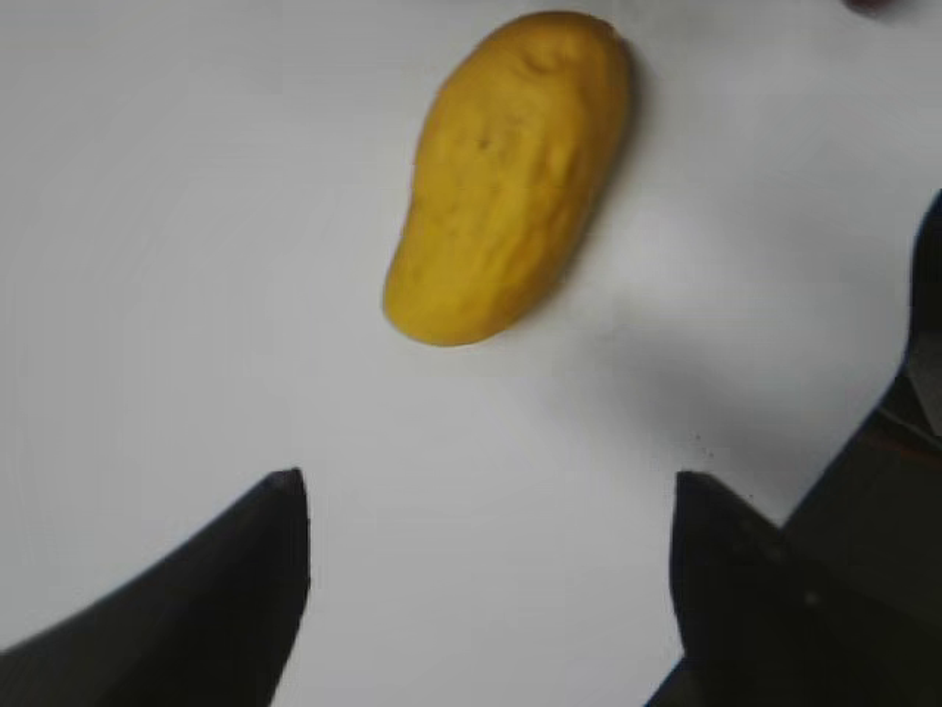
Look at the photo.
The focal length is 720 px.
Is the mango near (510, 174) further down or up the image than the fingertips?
up

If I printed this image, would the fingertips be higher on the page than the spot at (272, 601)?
yes

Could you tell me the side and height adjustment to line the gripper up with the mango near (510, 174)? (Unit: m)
0.009 meters right, 0.036 meters up

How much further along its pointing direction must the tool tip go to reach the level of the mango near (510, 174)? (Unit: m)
0.134 meters

